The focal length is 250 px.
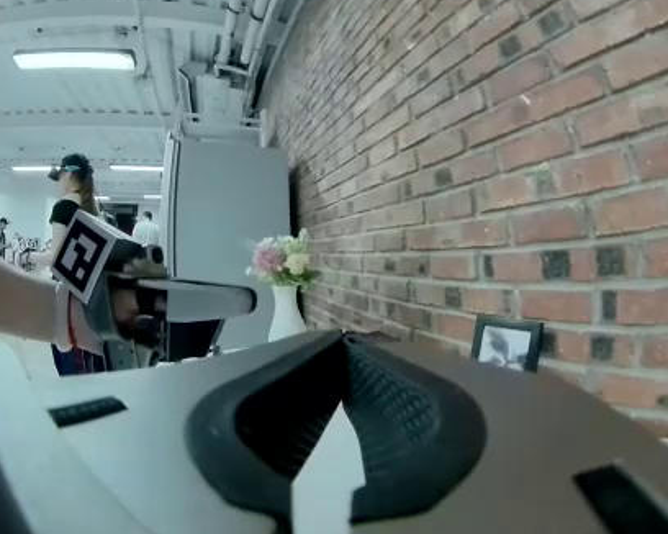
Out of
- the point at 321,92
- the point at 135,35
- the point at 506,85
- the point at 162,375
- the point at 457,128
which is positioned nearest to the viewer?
the point at 162,375

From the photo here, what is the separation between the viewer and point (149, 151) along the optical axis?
3067 mm

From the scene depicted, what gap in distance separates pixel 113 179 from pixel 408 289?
4702mm

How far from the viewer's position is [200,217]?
91.9cm

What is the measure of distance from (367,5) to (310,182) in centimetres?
73.0

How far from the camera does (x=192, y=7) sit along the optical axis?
105.6 cm

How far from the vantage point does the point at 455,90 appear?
0.36m

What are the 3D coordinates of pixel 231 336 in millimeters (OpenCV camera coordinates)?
(-421, 302, 1009)

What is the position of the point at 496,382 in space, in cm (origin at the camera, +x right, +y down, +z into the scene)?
(4.5, 3.5, 6.3)

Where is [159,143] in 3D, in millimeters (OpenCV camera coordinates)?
(-2679, -1709, 2923)

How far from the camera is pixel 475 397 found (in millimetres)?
57

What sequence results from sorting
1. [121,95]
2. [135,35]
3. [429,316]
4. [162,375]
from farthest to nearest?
[121,95] > [135,35] > [429,316] > [162,375]

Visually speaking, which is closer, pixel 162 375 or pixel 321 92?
pixel 162 375

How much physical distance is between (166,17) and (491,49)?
2254mm

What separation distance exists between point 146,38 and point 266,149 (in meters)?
1.84

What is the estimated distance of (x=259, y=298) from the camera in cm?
105.6

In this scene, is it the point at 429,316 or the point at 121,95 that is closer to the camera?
the point at 429,316

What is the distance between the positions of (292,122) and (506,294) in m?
1.30

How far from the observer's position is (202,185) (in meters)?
0.91

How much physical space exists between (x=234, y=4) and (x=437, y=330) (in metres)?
1.92

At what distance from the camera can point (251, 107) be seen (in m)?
2.15

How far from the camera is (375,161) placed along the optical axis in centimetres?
61.2

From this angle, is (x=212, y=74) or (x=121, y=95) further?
(x=121, y=95)
